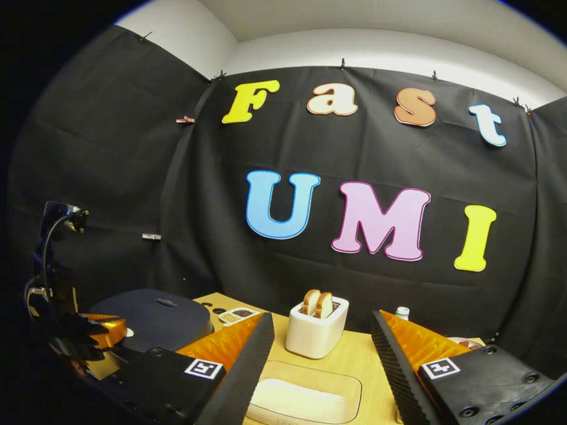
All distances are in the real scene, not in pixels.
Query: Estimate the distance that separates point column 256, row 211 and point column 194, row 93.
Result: 974 mm
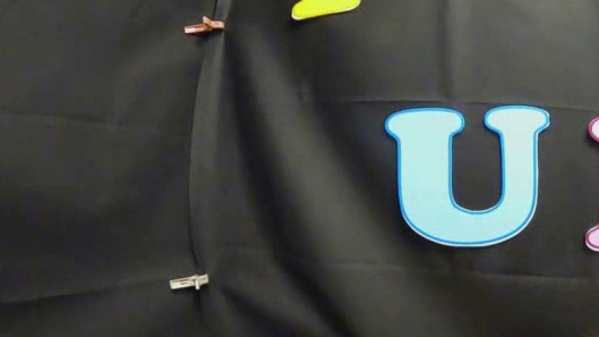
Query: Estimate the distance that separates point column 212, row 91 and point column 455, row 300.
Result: 816 mm
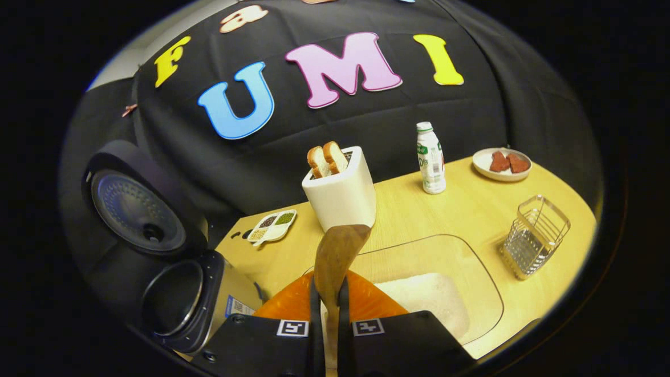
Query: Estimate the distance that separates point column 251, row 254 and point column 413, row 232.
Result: 434 mm
